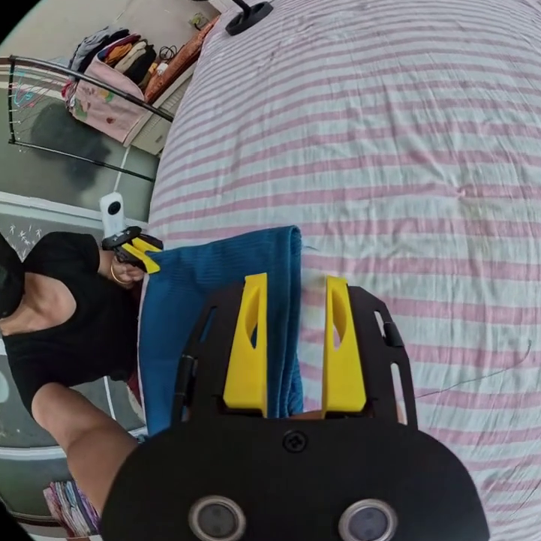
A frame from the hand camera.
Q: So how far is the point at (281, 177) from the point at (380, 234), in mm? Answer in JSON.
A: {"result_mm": 175}
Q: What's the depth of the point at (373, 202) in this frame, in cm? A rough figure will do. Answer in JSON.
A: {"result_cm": 23}
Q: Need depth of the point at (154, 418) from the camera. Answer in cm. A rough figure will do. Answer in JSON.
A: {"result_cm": 39}
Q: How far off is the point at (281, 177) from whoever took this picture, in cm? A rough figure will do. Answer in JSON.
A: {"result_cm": 31}
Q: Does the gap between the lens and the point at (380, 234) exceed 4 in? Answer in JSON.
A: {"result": true}
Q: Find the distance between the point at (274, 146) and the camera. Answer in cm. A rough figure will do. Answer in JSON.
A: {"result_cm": 33}
